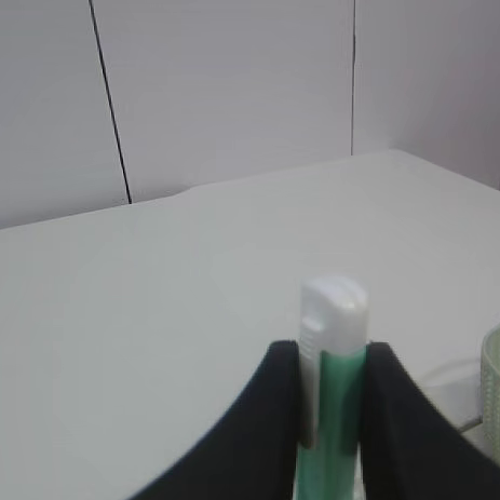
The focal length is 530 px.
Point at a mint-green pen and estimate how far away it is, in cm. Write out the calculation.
Position in the image: (333, 340)
Edge pixels: (304, 396), (360, 399)
Size in pixels = √((360 − 304)² + (399 − 396)²) = 56 px
Real size ≈ 1.1 cm
Depth = focal length × real size ÷ size in pixels = 530 × 1.1 ÷ 56 = 10.4 cm
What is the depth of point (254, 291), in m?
0.582
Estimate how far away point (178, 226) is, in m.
0.734
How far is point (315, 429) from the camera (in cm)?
10.9
